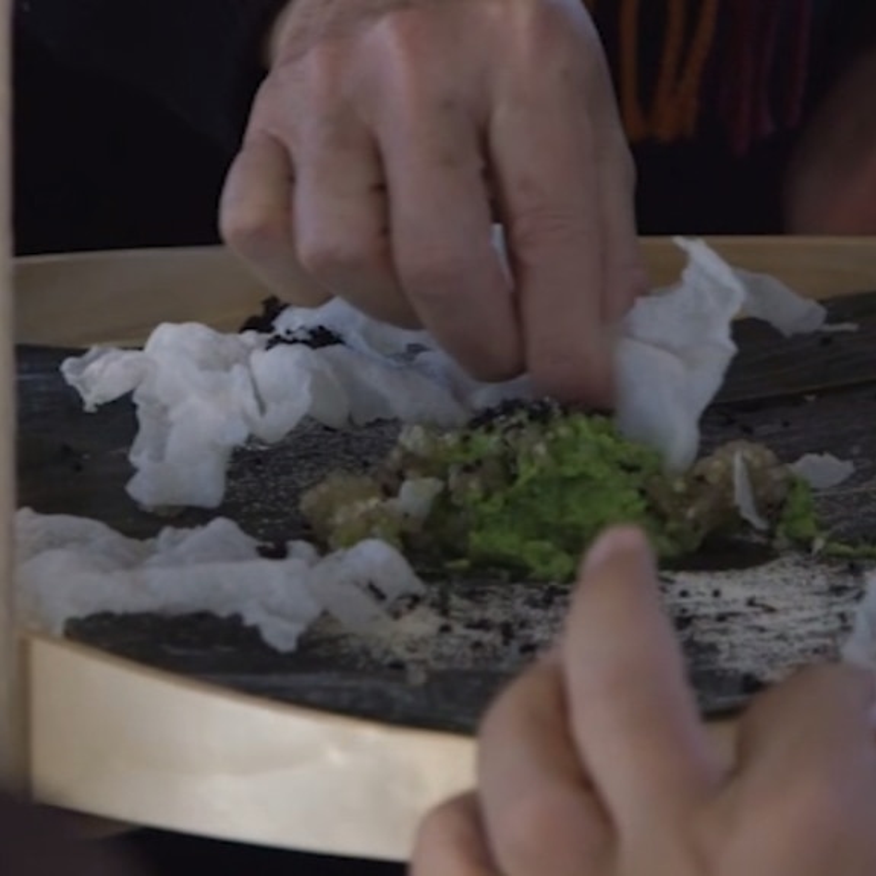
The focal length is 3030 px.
What's nearer the camera in this picture, the surface at (104, 99) or the guacamole located at (553, 494)?
the guacamole located at (553, 494)
Judging by depth only, is the surface at (192, 639) nearer to the viewer than the surface at (393, 392)? Reply YES or NO.
YES
What is the depth value of the surface at (401, 227)?
0.737 meters
